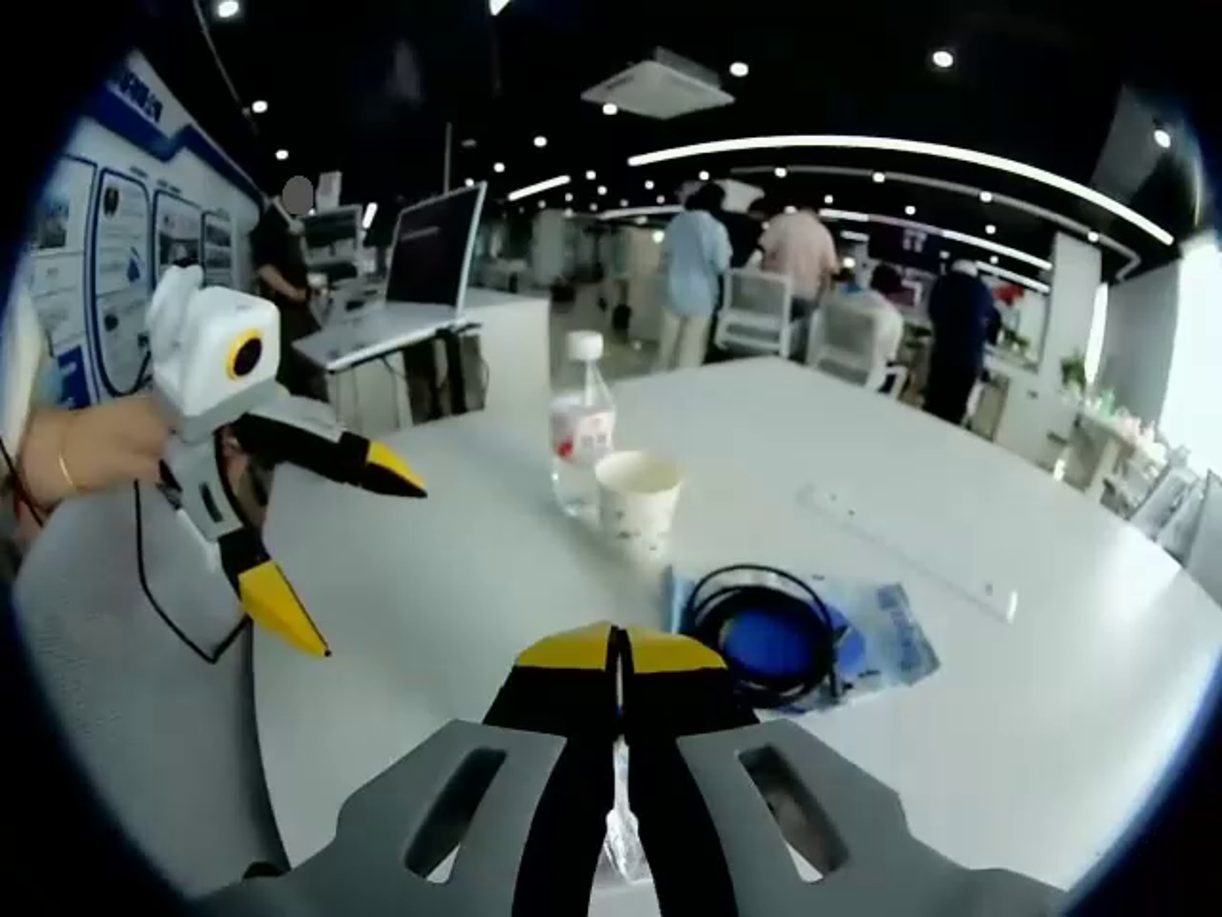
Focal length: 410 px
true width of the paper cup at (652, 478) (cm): 5.8
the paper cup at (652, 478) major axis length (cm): 8.7
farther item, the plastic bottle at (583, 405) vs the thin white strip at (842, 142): thin white strip
